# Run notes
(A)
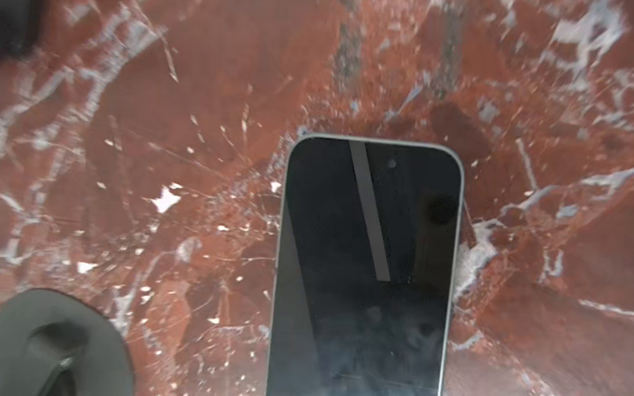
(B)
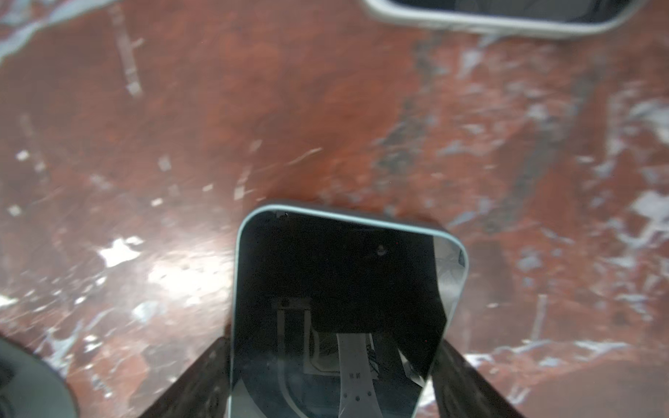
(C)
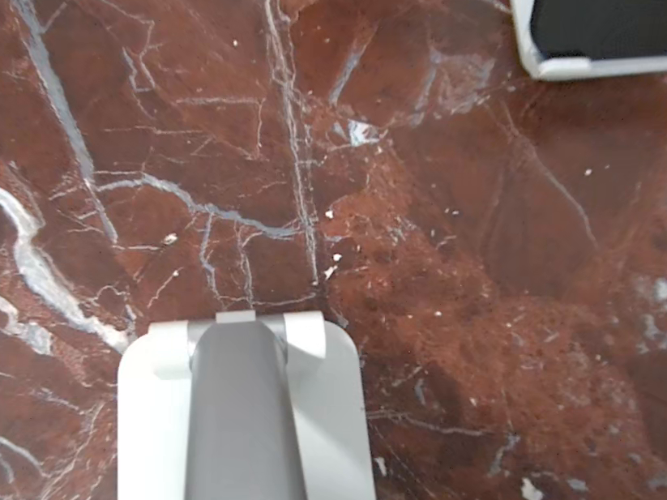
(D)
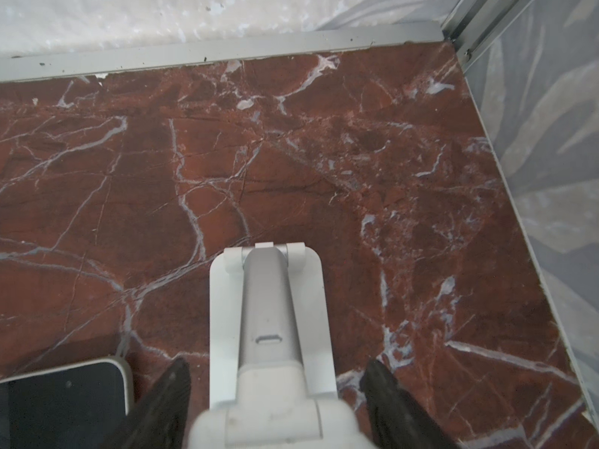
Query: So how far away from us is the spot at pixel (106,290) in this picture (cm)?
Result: 13.8
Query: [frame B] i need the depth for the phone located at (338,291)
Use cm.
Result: 8.5
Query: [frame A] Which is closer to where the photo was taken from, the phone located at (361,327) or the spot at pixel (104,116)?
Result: phone located at (361,327)
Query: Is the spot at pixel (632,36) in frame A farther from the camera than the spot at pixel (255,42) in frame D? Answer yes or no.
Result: No.
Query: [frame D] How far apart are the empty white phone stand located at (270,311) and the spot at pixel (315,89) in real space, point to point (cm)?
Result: 15.8
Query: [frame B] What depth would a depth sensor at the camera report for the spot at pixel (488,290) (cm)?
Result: 9.4
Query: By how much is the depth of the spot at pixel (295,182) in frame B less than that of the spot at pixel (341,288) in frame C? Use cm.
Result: 10.9
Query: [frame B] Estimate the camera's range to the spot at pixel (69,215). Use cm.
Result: 7.9
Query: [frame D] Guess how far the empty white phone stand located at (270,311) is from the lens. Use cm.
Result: 10.5
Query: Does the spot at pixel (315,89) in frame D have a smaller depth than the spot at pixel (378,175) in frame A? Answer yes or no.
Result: No.
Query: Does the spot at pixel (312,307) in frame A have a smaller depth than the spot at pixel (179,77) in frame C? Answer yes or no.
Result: Yes.
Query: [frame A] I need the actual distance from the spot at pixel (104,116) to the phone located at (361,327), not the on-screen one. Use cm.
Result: 14.8
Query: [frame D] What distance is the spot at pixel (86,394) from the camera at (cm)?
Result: 11.9
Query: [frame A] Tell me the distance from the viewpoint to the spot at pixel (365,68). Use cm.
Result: 17.3
